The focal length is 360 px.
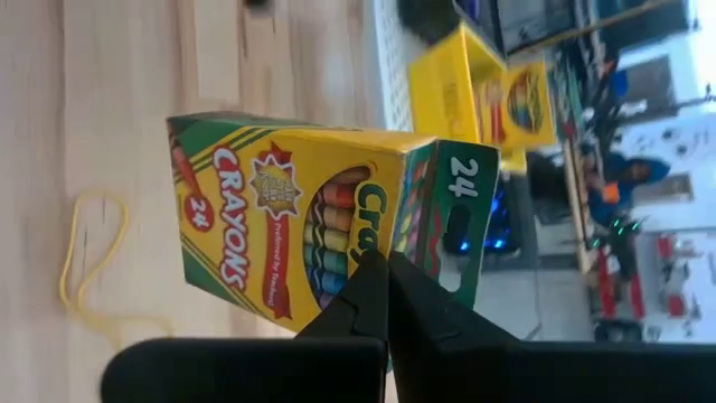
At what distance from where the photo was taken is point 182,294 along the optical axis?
10.92 inches

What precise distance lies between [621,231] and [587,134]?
0.817 metres

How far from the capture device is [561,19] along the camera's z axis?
9.243 ft

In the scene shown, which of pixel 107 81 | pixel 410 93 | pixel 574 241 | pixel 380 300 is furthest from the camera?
pixel 574 241

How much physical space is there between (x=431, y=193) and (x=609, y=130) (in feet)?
10.942

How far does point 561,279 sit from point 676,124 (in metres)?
1.542

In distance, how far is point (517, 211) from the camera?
2530 millimetres

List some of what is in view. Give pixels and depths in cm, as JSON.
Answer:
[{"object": "crayon box", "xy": [302, 242], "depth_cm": 11.8}]

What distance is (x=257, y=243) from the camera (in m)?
0.128

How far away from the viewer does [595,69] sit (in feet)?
8.846

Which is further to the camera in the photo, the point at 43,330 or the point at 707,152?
the point at 707,152

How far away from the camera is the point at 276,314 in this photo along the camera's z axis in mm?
131

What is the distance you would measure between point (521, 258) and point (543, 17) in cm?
197.7

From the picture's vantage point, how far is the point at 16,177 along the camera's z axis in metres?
0.210

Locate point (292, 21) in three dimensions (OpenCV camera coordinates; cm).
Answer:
(-7.1, -20.9, 41.3)

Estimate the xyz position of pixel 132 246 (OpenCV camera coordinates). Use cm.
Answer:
(-15.6, 3.0, 25.4)

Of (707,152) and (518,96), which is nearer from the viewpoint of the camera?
(518,96)

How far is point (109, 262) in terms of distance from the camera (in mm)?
241
